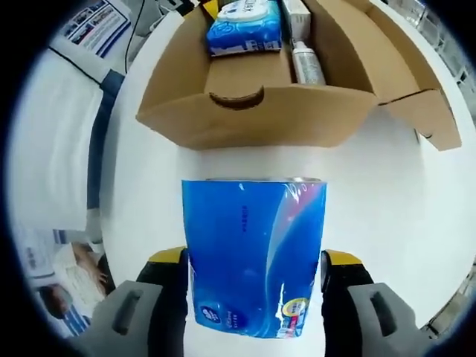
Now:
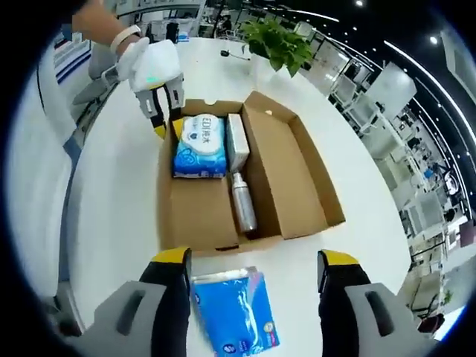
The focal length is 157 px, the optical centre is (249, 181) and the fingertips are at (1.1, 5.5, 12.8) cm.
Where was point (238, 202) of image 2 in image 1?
[299, 68]
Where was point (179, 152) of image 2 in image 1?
[213, 27]
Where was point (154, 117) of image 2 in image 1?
[180, 7]
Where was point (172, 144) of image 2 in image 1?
[206, 26]
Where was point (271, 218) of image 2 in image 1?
[352, 77]
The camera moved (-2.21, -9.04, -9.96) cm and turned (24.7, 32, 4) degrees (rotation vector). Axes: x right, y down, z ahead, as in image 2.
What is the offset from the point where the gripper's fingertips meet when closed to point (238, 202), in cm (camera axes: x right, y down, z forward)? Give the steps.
Match in image 1: (299, 68)
Lens distortion: too large to triangulate
Estimated depth ≈ 26.9 cm
Right of the camera = (x − centre x) × depth ÷ focal length = (238 − 249) × 26.9 ÷ 157 = -1.9 cm
Down from the camera = (y − centre y) × depth ÷ focal length = (202 − 181) × 26.9 ÷ 157 = 3.6 cm
From the fingertips = (right, down, depth) − fingertips = (-1.9, 3.6, 26.9) − (1.1, 5.5, 12.8) = (-3.0, -1.9, 14.1) cm
Would closing now pinch that exact spot? no
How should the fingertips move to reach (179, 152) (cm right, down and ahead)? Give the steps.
Match in image 1: (213, 27)
Lens distortion: large, but it has little effect on this depth
Without the rotation = (213, 27) rotated by (-24.7, -32, -4) degrees = (114, 105)
Disparity in x = 114 − 179 = -65 px
Pixels from centre = 114 − 249 = -135 px
Depth = (focal length × move right − pixels from centre × move ahead) ÷ disparity = (157 × (-2.21) − (-135) × (-9.96)) ÷ (-65) = (-346.97 − 1344.6) ÷ (-65) = -1691.57 ÷ (-65) = 26.0 cm
Right of the camera ≈ -12.5 cm
Down from the camera ≈ -5.1 cm
From the fingertips = (right, down, depth) − fingertips = (-12.5, -5.1, 26.0) − (1.1, 5.5, 12.8) = (-13.6, -10.6, 13.2) cm
Would closing now pinch that exact spot? no
